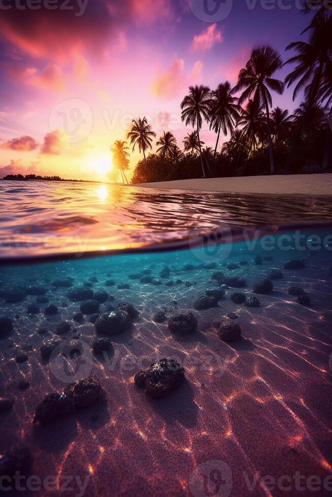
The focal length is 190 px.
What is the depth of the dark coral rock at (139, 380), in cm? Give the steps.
Endpoints: (140, 370), (139, 388)
Real size ≈ 33.2 cm
Size in the image = √((140 - 139)² + (388 - 370)²) = 18 px
Distance from the camera = focal length × real size / size in the image = 190 × 33.2 / 18 = 350.4 cm
